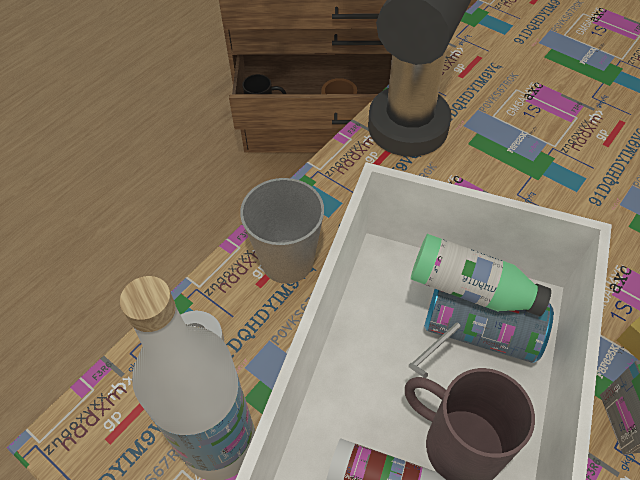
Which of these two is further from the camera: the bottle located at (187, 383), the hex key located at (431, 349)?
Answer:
The hex key.
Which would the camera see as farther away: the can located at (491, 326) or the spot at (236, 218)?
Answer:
The spot at (236, 218).
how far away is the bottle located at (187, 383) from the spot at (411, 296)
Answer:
0.345 meters.
